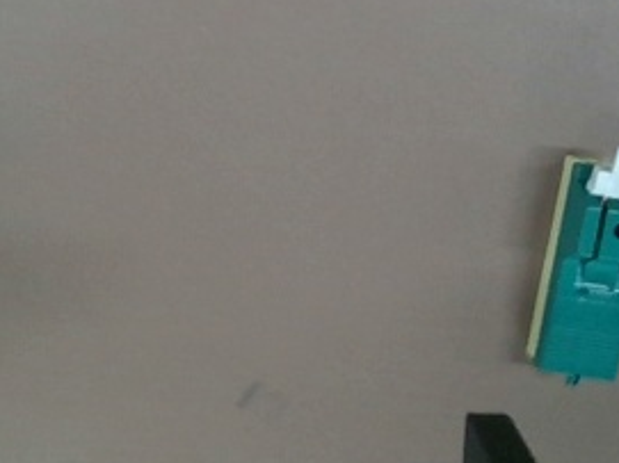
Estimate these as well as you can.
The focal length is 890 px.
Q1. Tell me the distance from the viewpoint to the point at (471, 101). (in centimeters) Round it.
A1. Roughly 50 cm.

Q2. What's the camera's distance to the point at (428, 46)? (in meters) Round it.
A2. Approximately 0.49 m.

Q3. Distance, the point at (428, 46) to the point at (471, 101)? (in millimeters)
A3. Roughly 40 mm.

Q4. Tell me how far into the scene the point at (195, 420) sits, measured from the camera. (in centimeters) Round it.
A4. Roughly 55 cm from the viewpoint.

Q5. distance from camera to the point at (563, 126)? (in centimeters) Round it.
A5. It's 51 cm away.

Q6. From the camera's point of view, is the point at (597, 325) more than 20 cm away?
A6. Yes

